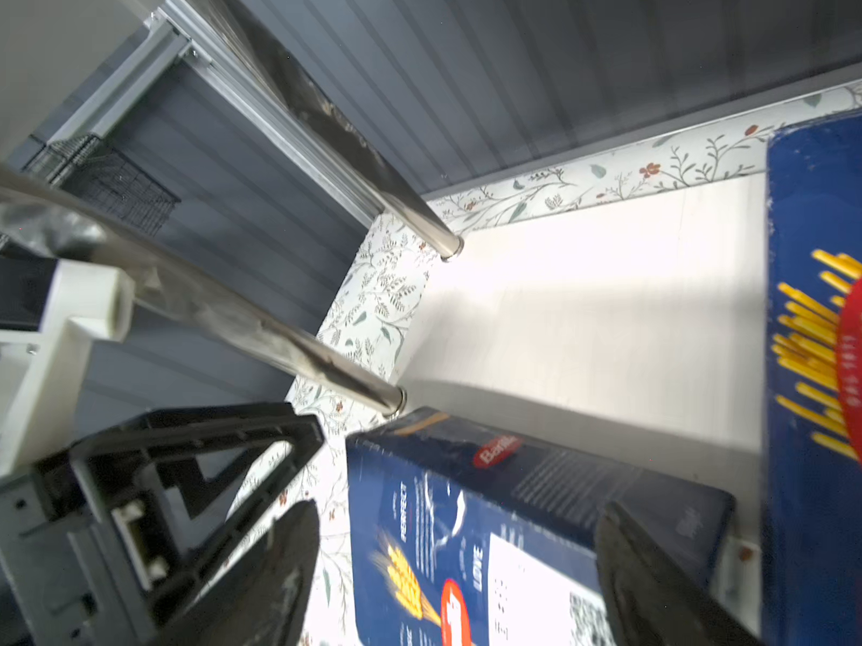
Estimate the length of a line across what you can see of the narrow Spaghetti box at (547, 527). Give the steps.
Physical size: about 20.0 cm
Edge pixels: (350, 527), (726, 527)
Apparent size = 726 - 350 = 376 px
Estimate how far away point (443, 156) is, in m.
0.583
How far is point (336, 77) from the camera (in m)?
0.523
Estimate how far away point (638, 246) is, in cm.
25.2
